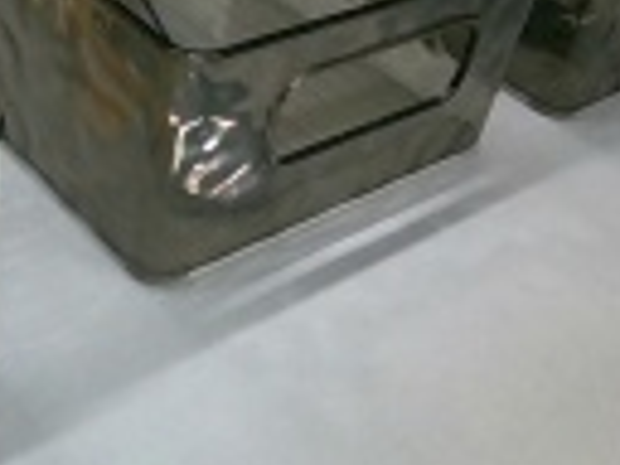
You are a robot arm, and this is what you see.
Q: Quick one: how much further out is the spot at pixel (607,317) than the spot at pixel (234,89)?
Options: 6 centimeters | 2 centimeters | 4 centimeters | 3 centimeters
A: 6 centimeters
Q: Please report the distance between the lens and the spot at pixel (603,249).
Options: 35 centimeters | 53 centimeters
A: 35 centimeters
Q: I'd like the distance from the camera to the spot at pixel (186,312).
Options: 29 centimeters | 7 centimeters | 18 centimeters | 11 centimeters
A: 29 centimeters
